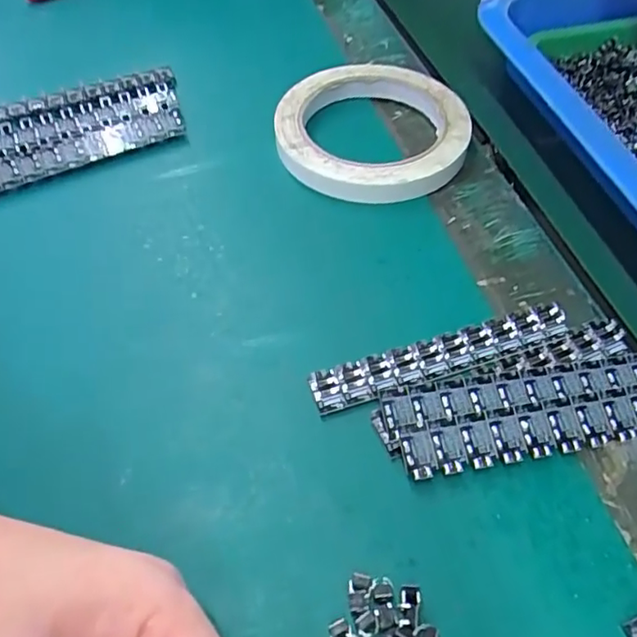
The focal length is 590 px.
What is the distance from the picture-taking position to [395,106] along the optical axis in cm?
34.2

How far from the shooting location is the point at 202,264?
0.889ft

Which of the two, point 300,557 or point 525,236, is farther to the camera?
point 525,236

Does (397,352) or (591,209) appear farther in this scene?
(591,209)

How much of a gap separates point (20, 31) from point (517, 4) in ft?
1.223

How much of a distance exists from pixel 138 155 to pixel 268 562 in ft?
0.732

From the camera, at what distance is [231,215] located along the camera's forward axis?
291mm

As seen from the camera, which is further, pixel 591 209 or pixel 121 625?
pixel 591 209

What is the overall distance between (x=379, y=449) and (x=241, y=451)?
2.01 inches

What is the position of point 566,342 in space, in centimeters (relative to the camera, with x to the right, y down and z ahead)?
(10.2, 1.0, 24.0)

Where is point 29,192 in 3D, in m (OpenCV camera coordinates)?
(-0.150, -0.065, 0.304)

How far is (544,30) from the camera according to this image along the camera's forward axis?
1.167 feet

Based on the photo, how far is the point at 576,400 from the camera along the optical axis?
0.217 meters

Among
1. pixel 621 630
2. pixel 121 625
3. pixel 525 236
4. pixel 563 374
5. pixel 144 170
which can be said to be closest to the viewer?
pixel 121 625

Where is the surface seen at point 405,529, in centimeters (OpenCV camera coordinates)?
(3.0, 7.2, 20.0)

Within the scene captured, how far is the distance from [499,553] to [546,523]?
20 millimetres

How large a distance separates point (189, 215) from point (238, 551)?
161 mm

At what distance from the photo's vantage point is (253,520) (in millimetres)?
203

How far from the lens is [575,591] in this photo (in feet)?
0.615

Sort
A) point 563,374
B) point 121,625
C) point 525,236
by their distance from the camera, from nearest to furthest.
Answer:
1. point 121,625
2. point 563,374
3. point 525,236

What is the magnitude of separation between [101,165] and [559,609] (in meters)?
0.284

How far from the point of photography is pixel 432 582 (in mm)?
187

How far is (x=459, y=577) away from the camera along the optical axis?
7.42 inches
